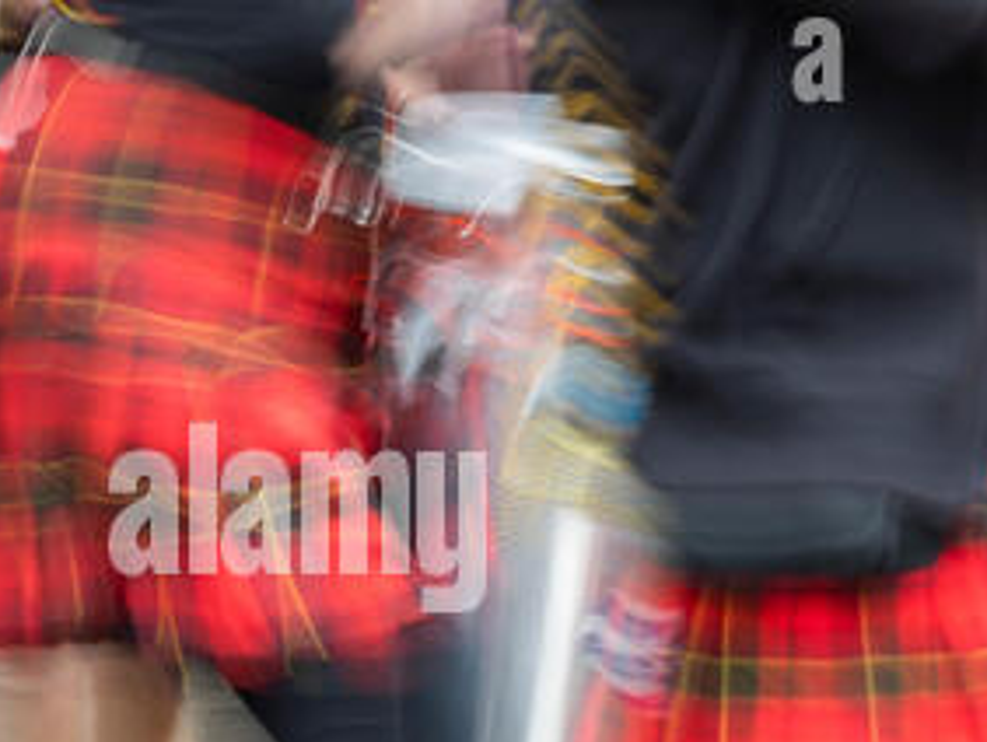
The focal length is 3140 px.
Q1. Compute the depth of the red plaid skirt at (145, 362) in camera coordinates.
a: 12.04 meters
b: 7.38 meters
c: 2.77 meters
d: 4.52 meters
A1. c

